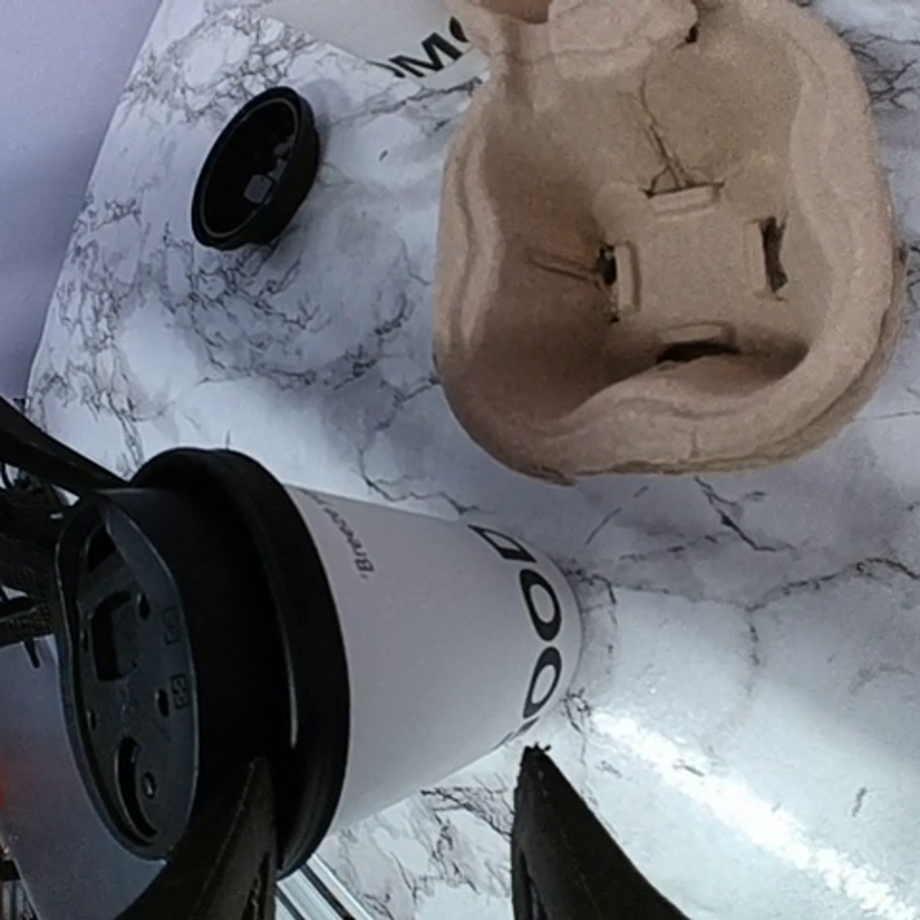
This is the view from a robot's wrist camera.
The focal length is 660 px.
(1) From the camera's spot, on which side of the black lid @ x=259, y=167 should I tell someone to look for the lidless white cup @ x=413, y=39, left or right?
Solution: right
(2) Suppose the lidless white cup @ x=413, y=39 was accidentally set down in the black lid @ x=259, y=167's spot. To return it, should it go left or right in this view?
Solution: right
(3) If the arm drove the camera straight at either of the black lid @ x=259, y=167 or the lidless white cup @ x=413, y=39 at the same speed, which would leave less time to stop before impact?
Solution: the lidless white cup
